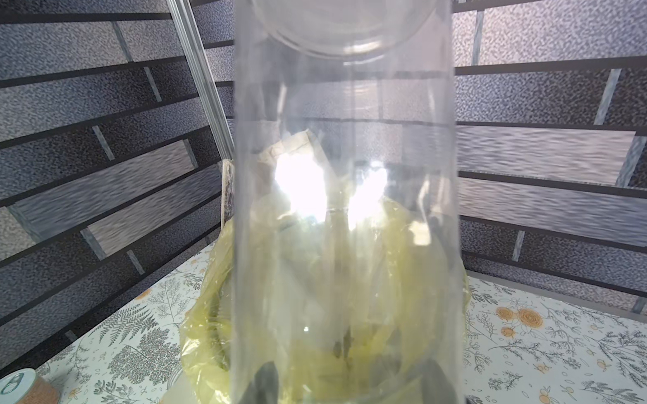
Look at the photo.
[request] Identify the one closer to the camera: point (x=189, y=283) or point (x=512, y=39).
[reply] Point (x=512, y=39)
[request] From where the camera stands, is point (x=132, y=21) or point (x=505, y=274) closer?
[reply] Point (x=505, y=274)
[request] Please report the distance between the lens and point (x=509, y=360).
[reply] 16.5 inches
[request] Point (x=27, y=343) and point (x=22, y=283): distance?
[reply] 4.9 inches
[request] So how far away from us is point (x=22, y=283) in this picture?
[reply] 23.2 inches
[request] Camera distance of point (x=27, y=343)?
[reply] 23.9 inches
